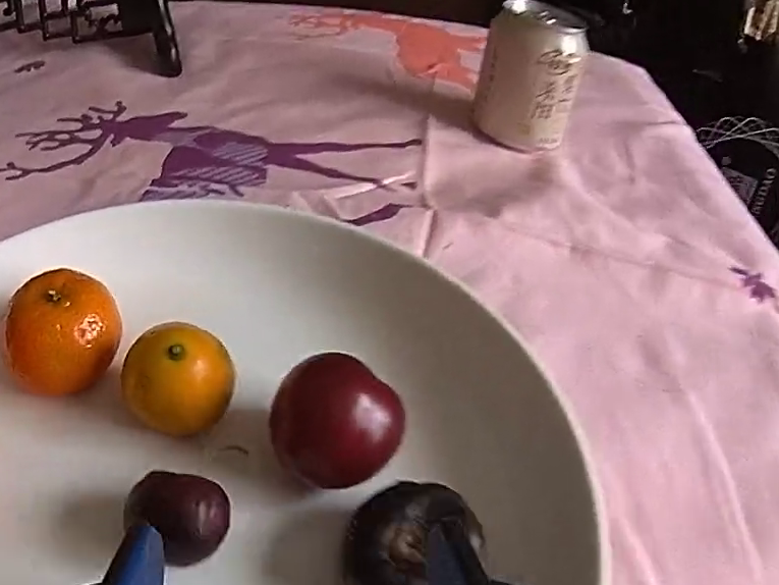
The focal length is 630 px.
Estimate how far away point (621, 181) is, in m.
0.345
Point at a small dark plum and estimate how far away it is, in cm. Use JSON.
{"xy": [180, 516], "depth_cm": 16.5}
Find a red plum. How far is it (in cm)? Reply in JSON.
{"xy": [337, 418], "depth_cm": 17.2}
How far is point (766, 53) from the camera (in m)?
1.561
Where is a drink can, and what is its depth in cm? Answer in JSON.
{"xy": [532, 72], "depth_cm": 32.6}
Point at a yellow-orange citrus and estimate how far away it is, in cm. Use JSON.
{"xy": [175, 378], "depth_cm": 18.4}
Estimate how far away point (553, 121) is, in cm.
35.1
